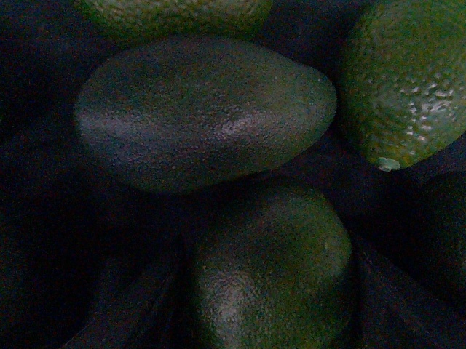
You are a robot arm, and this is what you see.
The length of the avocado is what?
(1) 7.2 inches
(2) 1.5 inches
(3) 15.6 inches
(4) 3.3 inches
(4)
